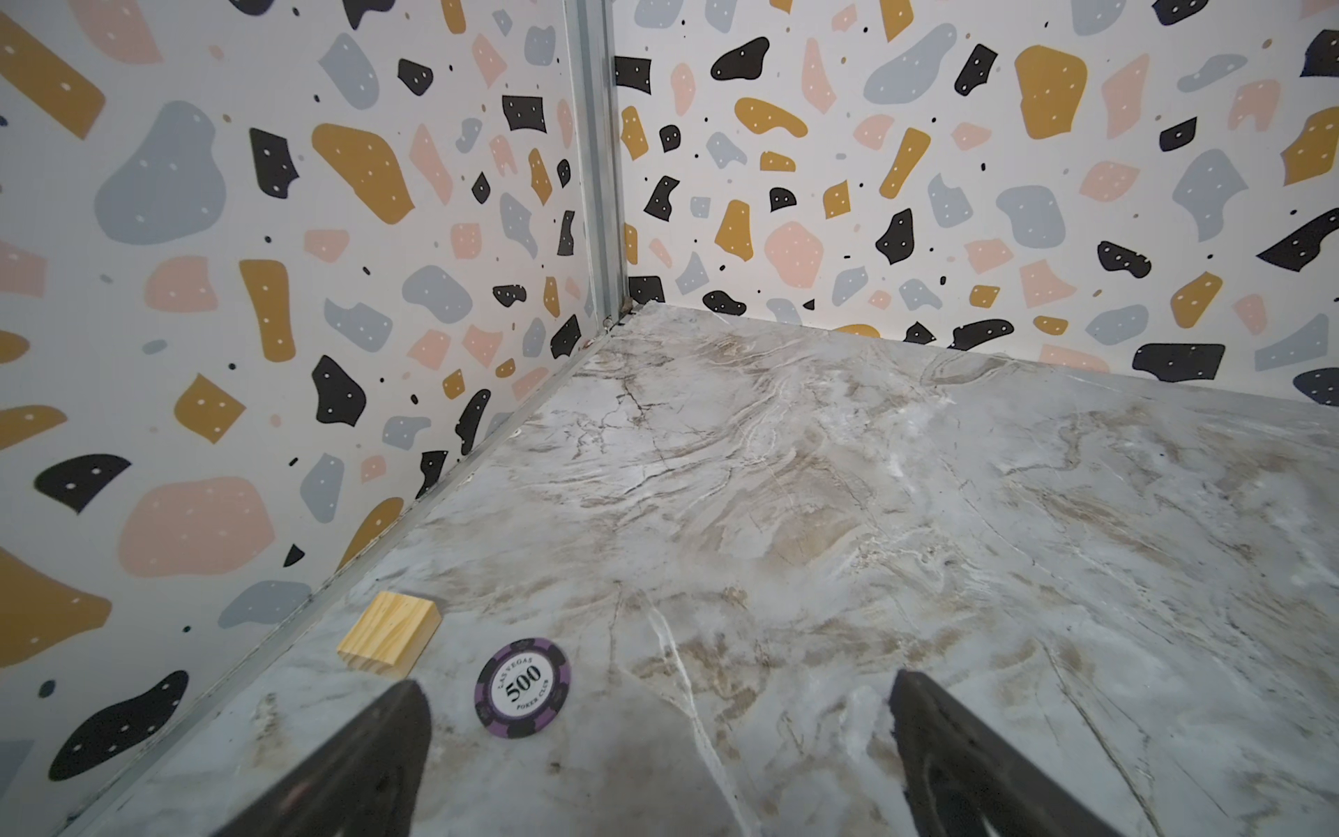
Does the small wooden block fit in 3 in of space side to side? True or false?

true

Guess how far the small wooden block is from the lens.

8.4 in

Give me the depth of the purple poker chip.

8.0 in

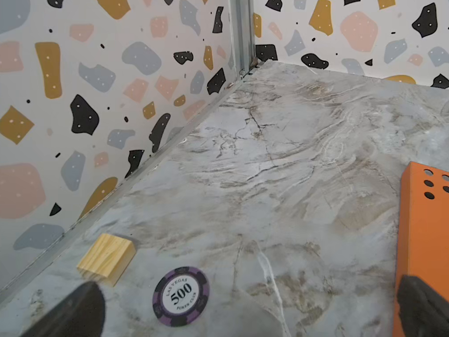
Guess how far the small wood block located at column 107, row 258 is from the lens.

9.0 in

Give me the depth of the purple poker chip.

8.5 in

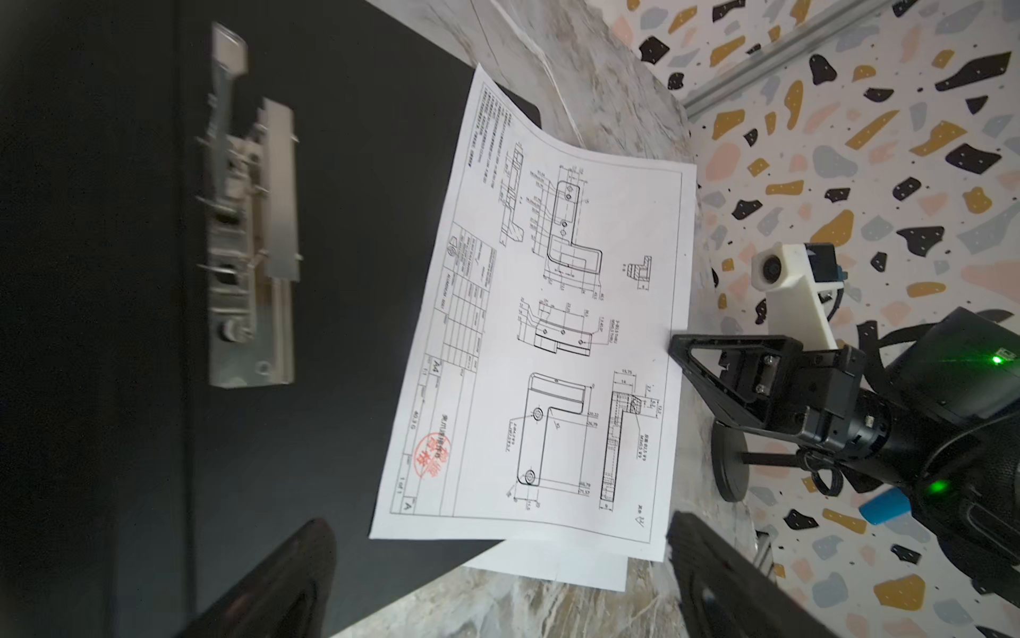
Guess how far the drawing sheet located at column 533, row 444 is from the lens.

9.7 in

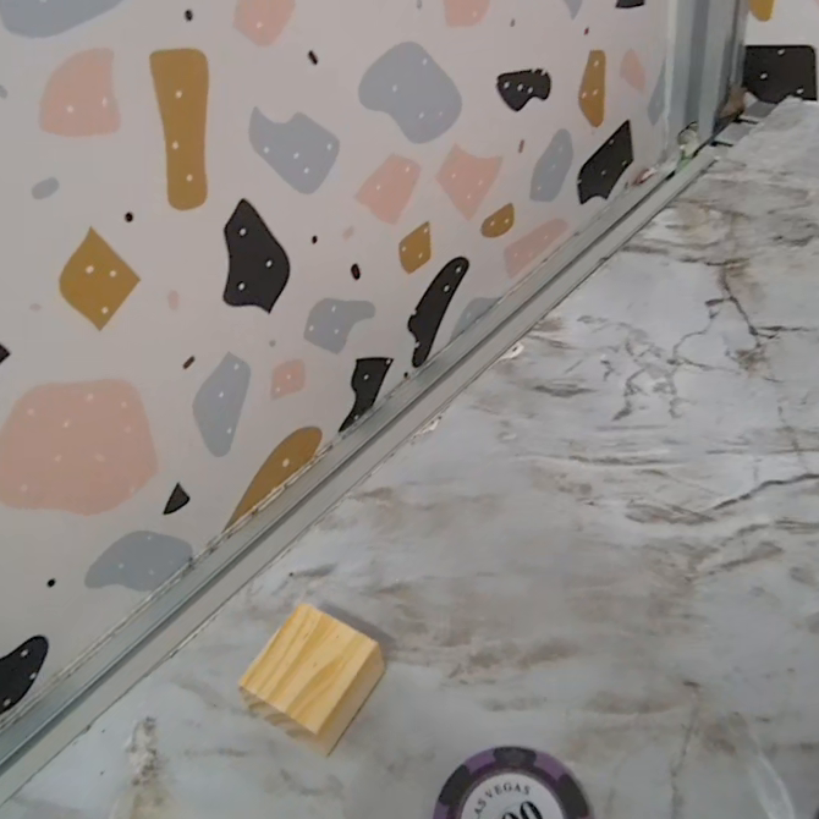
Guess how far the poker chip is from the lens.

8.2 in

